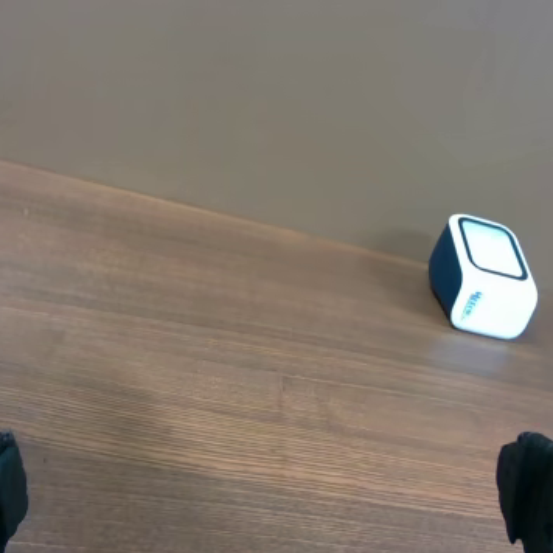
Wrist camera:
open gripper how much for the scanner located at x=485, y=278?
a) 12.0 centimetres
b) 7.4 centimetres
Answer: a
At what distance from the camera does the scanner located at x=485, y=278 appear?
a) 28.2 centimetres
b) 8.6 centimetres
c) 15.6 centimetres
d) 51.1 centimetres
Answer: d
